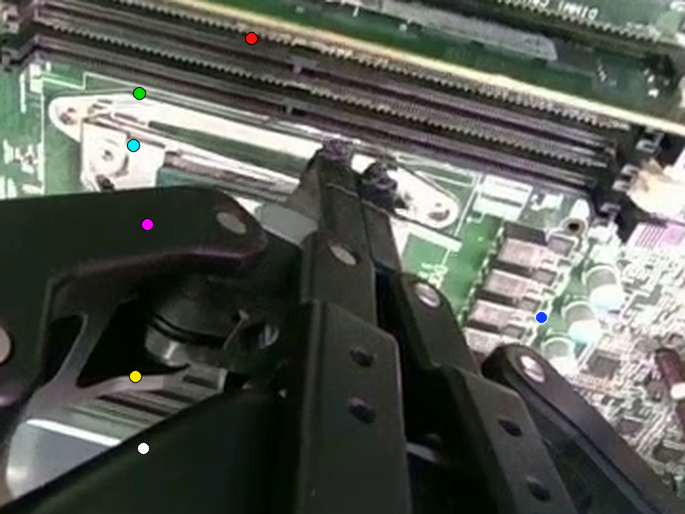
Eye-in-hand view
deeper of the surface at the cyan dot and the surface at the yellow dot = the surface at the cyan dot
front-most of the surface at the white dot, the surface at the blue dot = the surface at the white dot
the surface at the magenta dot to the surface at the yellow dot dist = 0.021 m
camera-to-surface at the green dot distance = 0.175 m
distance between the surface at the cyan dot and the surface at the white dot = 0.119 m
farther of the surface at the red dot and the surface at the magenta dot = the surface at the red dot
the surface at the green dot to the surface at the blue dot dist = 0.118 m
